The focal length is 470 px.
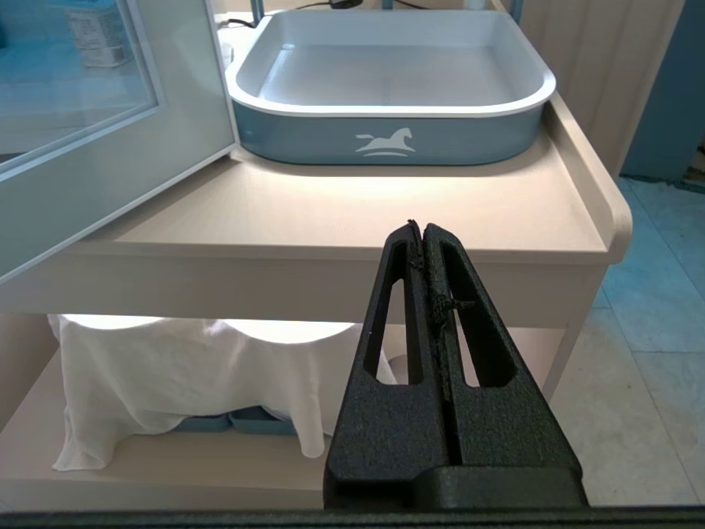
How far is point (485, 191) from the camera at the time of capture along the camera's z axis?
1.406ft

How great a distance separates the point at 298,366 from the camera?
0.629 metres

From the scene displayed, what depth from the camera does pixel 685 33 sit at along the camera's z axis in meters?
1.580

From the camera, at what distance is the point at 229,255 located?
396mm

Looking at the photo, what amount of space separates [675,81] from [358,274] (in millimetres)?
1885

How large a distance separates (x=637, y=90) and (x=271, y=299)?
893 mm

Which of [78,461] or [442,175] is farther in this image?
[78,461]

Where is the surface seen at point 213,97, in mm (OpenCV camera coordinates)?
(-123, -149, 436)

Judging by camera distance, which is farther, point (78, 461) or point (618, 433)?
point (618, 433)

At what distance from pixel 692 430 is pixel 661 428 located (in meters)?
0.080

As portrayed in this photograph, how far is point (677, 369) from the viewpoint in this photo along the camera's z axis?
125.9cm

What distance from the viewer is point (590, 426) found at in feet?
3.829

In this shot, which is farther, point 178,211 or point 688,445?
point 688,445

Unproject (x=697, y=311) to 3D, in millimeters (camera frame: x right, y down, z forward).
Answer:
(1046, 144, 1383)

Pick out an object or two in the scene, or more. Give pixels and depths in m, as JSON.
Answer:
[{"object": "white cloth", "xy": [189, 381], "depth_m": 0.706}]

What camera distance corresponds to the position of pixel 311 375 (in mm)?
637

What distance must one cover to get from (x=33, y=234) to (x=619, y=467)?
1.241 meters

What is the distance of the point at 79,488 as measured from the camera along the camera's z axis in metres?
0.773
